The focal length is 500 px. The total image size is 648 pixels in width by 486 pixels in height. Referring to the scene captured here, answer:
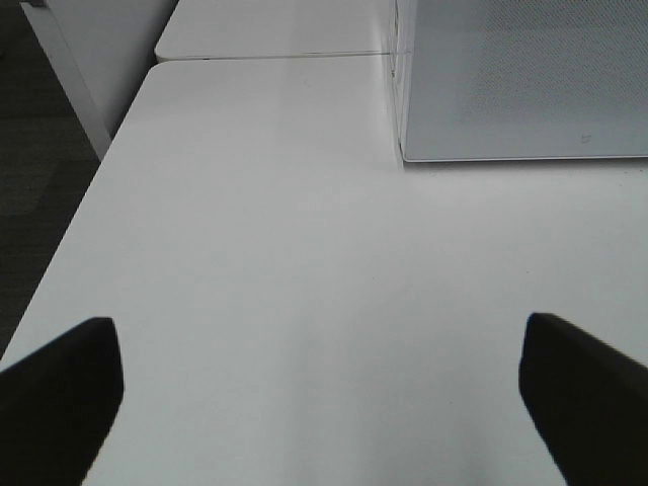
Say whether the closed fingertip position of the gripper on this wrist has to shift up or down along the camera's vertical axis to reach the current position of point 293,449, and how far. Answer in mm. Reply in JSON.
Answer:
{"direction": "down", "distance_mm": 130}

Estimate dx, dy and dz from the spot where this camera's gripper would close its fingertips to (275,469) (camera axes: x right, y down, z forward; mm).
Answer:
(-32, 140, 228)

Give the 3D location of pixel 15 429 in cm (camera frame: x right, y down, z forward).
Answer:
(-4.9, 3.4, 8.1)

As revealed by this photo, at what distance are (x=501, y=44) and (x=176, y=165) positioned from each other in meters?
0.367

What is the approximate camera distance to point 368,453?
352 millimetres

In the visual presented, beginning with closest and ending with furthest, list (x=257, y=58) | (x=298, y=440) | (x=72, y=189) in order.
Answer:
1. (x=298, y=440)
2. (x=257, y=58)
3. (x=72, y=189)

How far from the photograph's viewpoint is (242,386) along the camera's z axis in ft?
1.287

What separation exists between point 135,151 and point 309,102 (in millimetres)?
223

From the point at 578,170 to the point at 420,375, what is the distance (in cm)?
28.7

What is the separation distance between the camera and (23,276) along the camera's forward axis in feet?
4.978

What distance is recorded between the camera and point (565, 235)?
0.466 meters

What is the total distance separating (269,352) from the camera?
410mm

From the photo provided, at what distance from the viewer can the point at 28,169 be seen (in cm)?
186.7

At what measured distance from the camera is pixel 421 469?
1.122 ft

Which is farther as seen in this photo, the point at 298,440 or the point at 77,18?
the point at 77,18

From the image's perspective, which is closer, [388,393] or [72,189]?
[388,393]

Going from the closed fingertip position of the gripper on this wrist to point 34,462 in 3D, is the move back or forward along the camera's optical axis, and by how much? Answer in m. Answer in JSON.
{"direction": "back", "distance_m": 0.034}

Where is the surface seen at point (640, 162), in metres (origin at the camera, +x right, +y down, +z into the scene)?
(0.329, -0.060, 0.521)

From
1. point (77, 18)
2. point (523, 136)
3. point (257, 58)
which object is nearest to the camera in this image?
point (523, 136)

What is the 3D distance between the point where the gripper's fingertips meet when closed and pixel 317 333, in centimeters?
30.5

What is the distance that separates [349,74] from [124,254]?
37.8 centimetres

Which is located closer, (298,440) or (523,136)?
(298,440)

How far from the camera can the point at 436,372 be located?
38.9cm

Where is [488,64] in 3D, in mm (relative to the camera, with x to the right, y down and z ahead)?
(144, -136, 437)

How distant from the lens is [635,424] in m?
0.083

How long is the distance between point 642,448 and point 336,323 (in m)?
0.349
